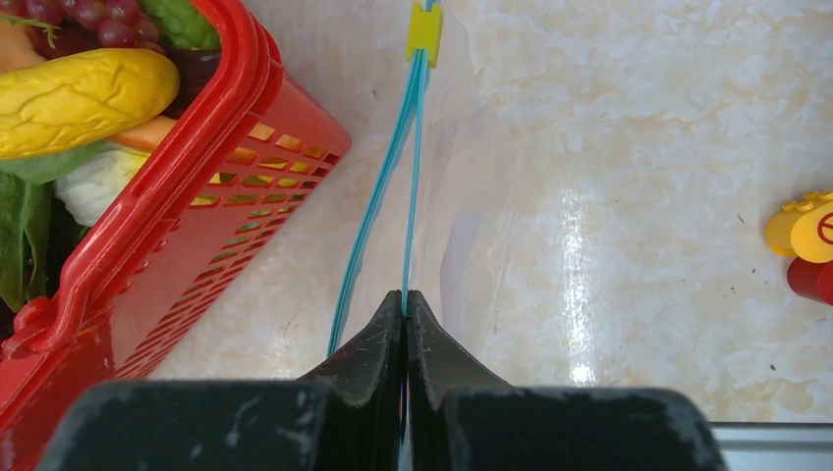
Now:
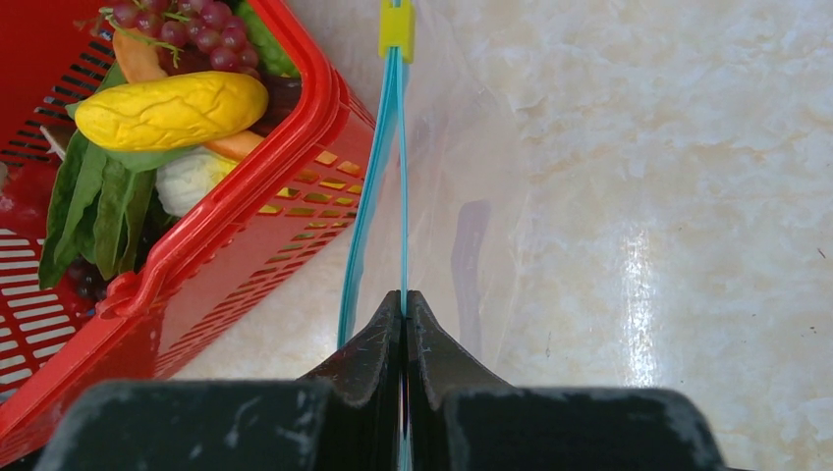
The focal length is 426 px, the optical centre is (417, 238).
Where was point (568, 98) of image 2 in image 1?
[505, 71]
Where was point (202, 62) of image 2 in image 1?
[89, 41]
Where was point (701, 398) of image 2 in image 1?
[639, 361]
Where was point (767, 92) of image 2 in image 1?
[694, 63]
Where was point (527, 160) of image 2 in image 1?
[467, 136]
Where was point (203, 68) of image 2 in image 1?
[91, 47]
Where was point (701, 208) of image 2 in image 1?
[636, 180]
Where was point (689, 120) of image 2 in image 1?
[623, 92]
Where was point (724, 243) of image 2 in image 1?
[657, 213]
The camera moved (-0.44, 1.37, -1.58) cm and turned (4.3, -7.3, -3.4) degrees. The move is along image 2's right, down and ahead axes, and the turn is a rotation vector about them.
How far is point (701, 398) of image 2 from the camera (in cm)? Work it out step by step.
Same point in image 1: (639, 361)
Lens distortion: small
With the camera's turn undone = (639, 361) rotated by (-4.3, 7.3, 3.4) degrees = (711, 424)
Disparity in y = 424 - 398 = 26 px
Pixels from centre = 424 - 238 = 186 px
Depth = (focal length · move down - pixels from centre · move ahead) / disparity = (426 · 1.37 - 186 · (-1.58)) / 26 = (583.62 - (-293.88)) / 26 = 877.5 / 26 = 33.8 cm
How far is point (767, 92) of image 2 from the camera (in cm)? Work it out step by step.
Same point in image 1: (694, 63)
Lens distortion: small
With the camera's turn undone = (694, 63) rotated by (-4.3, 7.3, 3.4) degrees = (779, 103)
Disparity in x = 779 - 767 = 12 px
Pixels from centre = 779 - 417 = 362 px
Depth = (focal length · move right - pixels from centre · move ahead) / disparity = (426 · (-0.44) - 362 · (-1.58)) / 12 = (-187.44 - (-571.96)) / 12 = 384.52 / 12 = 32.0 cm
